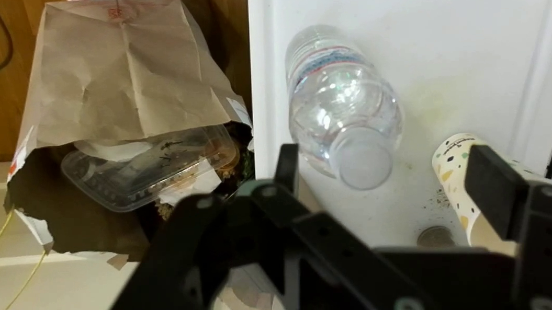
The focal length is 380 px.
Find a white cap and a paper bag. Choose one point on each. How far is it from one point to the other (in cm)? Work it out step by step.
White cap: pixel (360, 149), depth ~ 16.5 cm
Paper bag: pixel (130, 83), depth ~ 51.6 cm
Offset in the image plane ~ 27.2 cm
Depth offset = 51.6 - 16.5 = 35.1 cm
Distance = sqrt(offset in the image plane**2 + depth offset**2) = sqrt(27.2**2 + 35.1**2) = 44.4 cm
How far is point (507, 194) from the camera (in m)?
0.131
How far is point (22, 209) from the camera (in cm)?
45.9
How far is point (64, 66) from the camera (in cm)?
52.0
